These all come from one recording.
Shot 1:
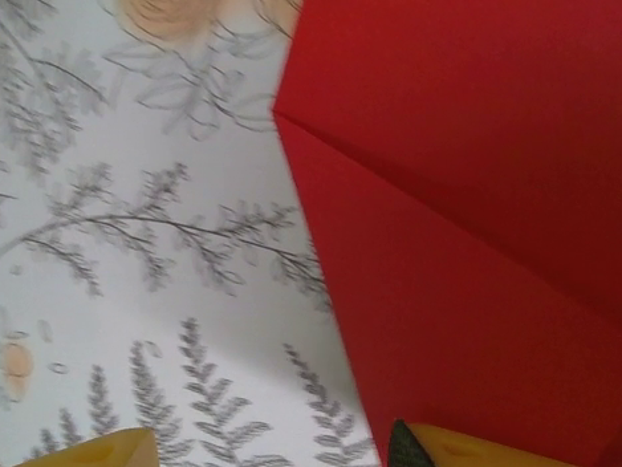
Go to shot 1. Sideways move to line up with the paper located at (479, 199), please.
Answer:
3.8 cm to the right.
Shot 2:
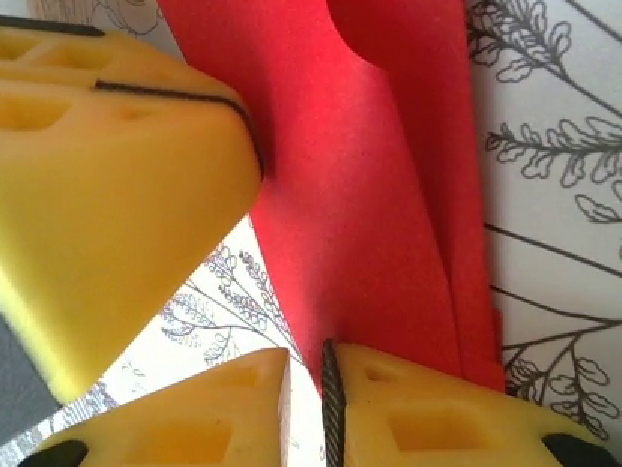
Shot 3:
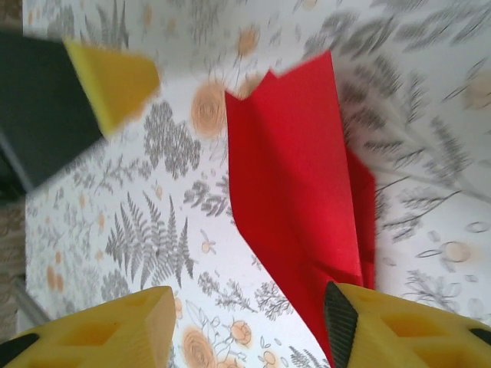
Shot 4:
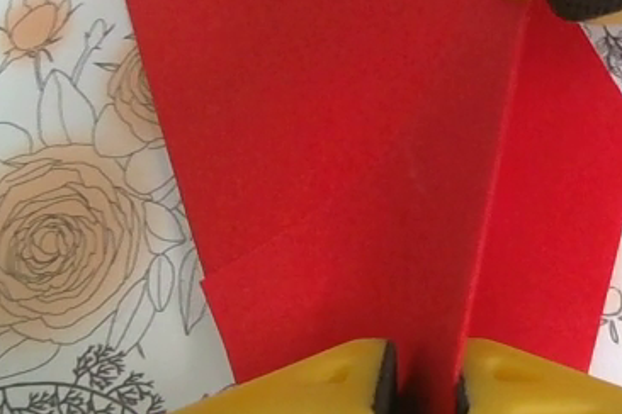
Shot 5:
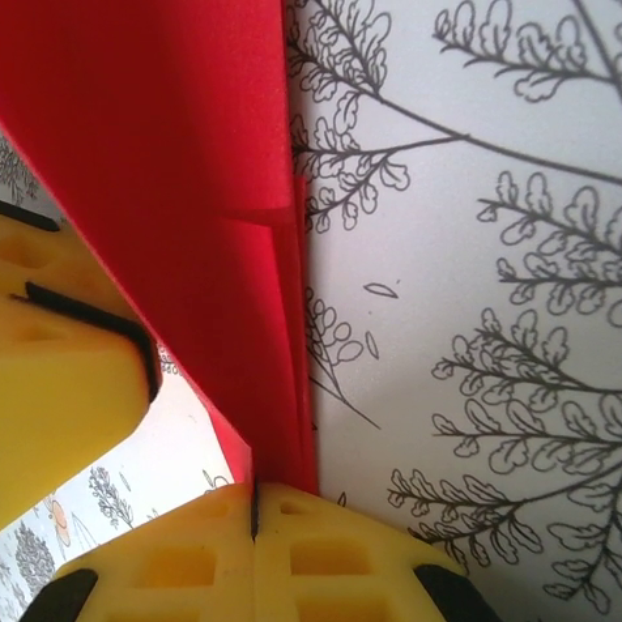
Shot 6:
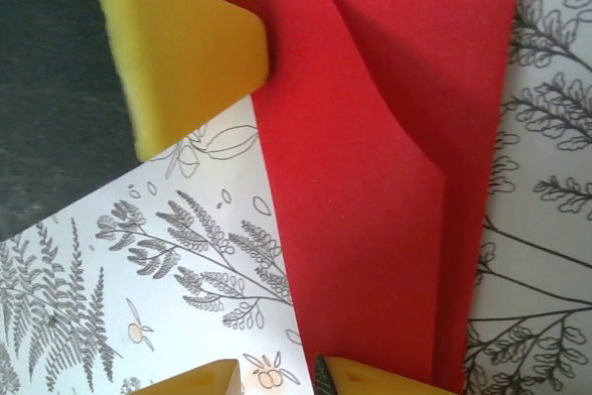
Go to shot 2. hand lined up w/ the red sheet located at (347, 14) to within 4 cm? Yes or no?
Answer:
No.
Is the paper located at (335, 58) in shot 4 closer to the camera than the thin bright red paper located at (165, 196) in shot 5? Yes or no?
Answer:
No.
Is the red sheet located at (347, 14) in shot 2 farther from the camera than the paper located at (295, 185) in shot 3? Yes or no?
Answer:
No.
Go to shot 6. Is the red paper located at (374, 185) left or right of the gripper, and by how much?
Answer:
2.0 cm to the right.
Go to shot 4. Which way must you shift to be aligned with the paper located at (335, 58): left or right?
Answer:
Left.
